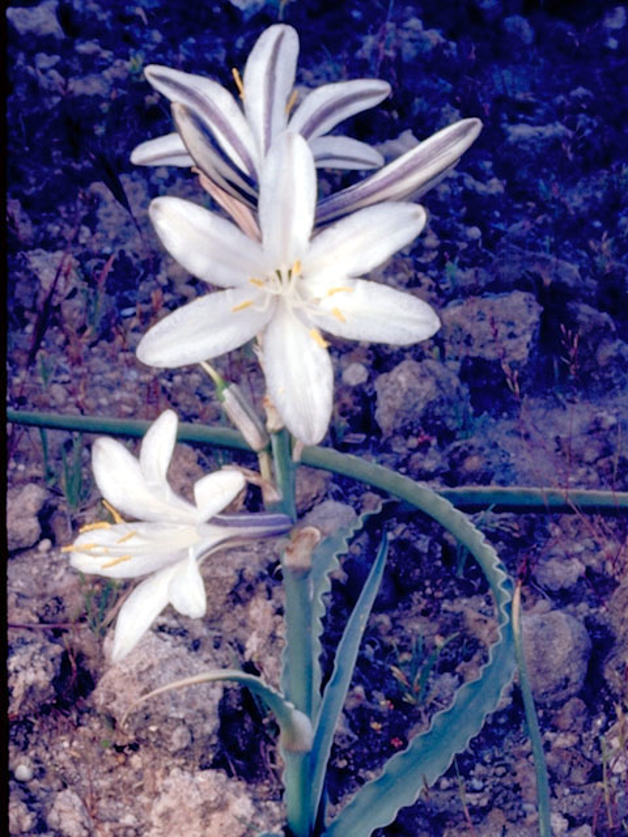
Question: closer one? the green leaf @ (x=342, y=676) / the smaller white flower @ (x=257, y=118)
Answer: smaller white flower

